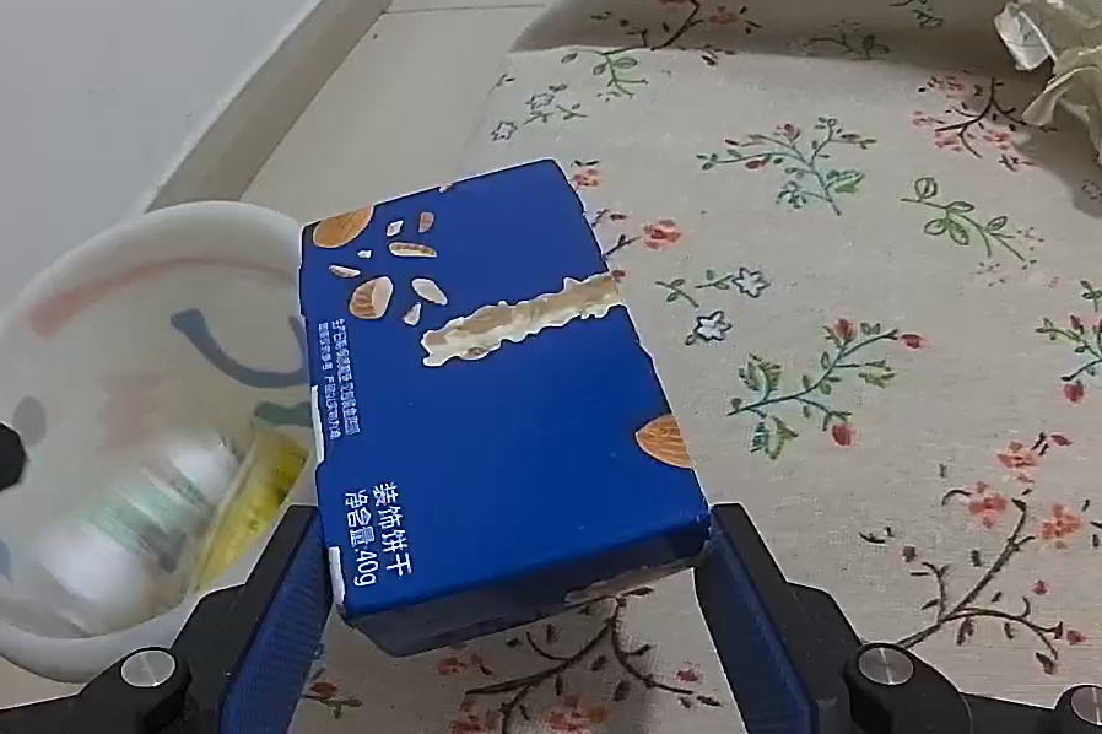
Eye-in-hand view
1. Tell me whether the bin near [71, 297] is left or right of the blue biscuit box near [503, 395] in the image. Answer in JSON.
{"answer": "left"}
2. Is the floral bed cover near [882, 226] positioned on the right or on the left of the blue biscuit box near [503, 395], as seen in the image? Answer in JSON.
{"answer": "right"}
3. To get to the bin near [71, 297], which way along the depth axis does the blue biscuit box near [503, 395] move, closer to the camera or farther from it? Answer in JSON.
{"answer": "farther"}
